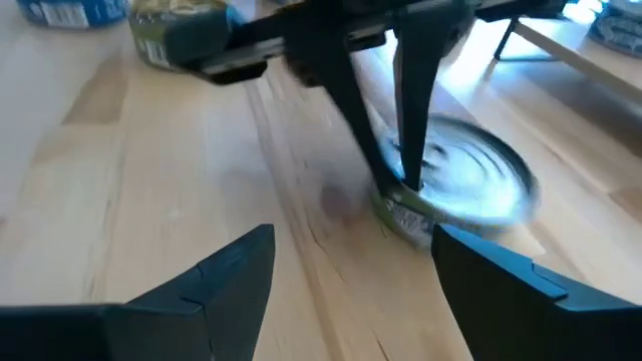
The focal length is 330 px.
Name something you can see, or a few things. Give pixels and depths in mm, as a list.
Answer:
- silver-lidded tin (456, 181): 175 mm

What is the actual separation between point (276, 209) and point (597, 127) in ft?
1.028

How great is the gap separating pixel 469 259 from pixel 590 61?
0.322 m

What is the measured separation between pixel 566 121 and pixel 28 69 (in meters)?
0.441

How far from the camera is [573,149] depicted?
0.267 meters

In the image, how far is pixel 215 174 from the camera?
0.609ft

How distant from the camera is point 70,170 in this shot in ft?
0.564

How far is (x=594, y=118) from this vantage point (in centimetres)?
31.4

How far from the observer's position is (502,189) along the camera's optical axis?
0.174 metres

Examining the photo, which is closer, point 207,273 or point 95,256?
point 207,273

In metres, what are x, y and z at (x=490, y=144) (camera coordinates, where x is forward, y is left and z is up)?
(0.196, -0.098, 0.022)

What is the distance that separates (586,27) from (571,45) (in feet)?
0.317

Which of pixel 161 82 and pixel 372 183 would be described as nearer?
pixel 372 183

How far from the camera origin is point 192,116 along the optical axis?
8.67 inches

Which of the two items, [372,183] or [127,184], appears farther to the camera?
[372,183]

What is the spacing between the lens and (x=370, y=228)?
0.176 metres

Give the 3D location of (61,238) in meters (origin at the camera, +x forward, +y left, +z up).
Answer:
(0.145, 0.120, -0.026)

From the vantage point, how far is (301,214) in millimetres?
175
